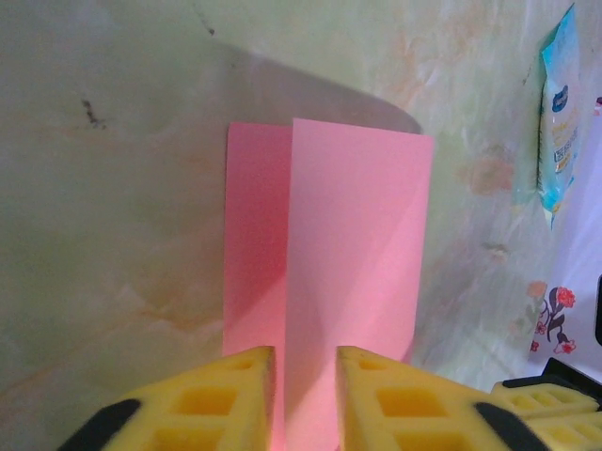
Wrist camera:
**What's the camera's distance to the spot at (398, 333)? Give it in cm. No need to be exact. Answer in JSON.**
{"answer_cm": 17}

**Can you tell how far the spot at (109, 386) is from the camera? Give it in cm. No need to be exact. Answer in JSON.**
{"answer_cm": 8}

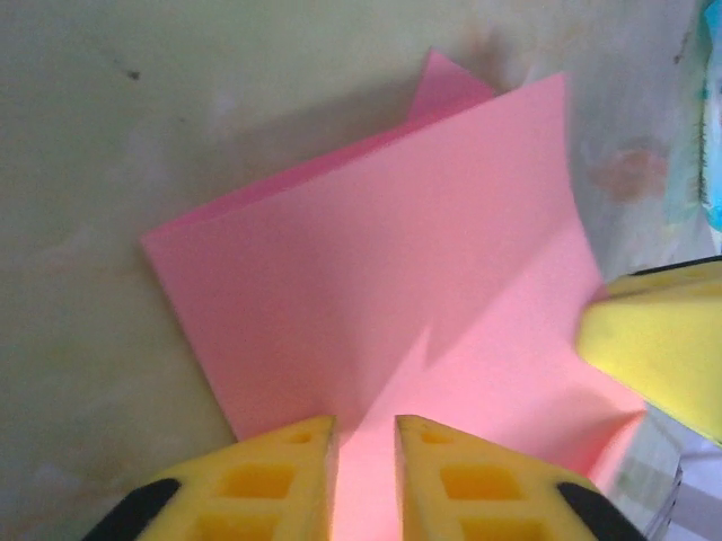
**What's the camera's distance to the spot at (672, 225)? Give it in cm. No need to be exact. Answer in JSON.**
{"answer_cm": 27}

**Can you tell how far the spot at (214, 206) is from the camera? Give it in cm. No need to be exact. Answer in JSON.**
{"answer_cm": 7}

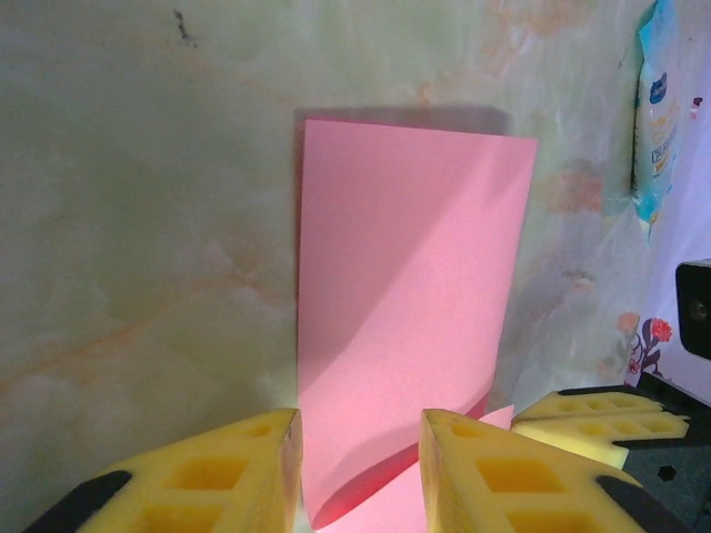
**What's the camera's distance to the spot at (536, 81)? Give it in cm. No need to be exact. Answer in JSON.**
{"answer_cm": 17}

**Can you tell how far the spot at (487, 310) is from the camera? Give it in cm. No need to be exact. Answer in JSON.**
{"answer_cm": 17}

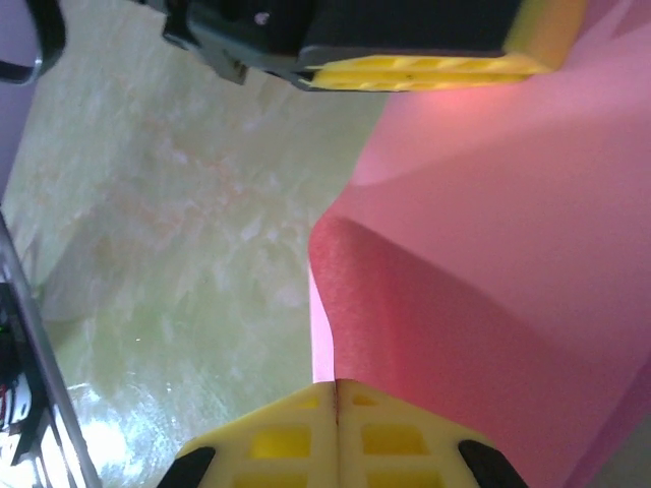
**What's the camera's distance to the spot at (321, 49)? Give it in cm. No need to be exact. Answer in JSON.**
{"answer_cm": 7}

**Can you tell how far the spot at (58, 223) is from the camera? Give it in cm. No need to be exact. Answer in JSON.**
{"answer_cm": 35}

